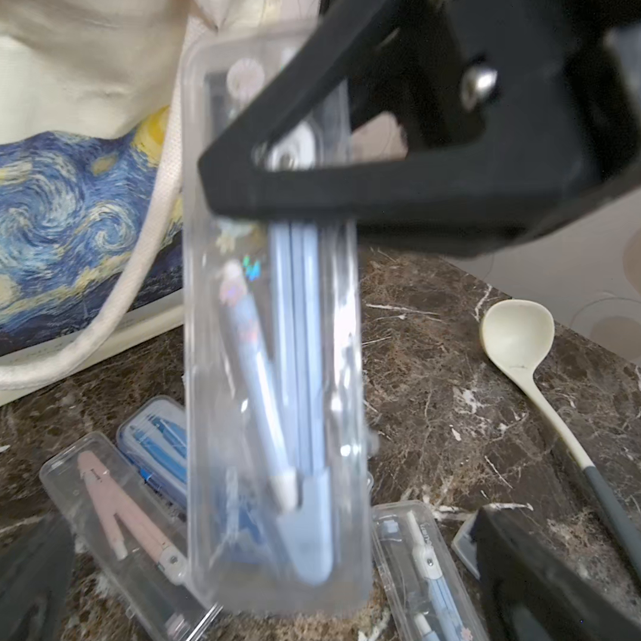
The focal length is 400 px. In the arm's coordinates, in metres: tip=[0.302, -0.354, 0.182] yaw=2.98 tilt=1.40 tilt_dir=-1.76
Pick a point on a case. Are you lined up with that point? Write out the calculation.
Case: at (279, 385)
Where the gripper would land if it went straight down: below the image
Gap right in the image ~ -0.002 m
Gap up in the image ~ 0.022 m
Image right, in the arm's axes = (cos(yaw), sin(yaw)) = (cos(2.98), sin(2.98)) = (-0.987, 0.161)
Image up, in the arm's axes = (-sin(yaw), cos(yaw)) = (-0.161, -0.987)
Move = gap right * image right + gap up * image up = -0.002 * (-0.987, 0.161) + 0.022 * (-0.161, -0.987) = (-0.002, -0.022) m
Target = tip + move = (0.302, -0.354) + (-0.002, -0.022) = (0.300, -0.376) m
Distance to move = sqrt((-0.002)**2 + (-0.022)**2) = 0.022 m
Lined up (within 0.02 m)? 0.022 >= 0.02, so no
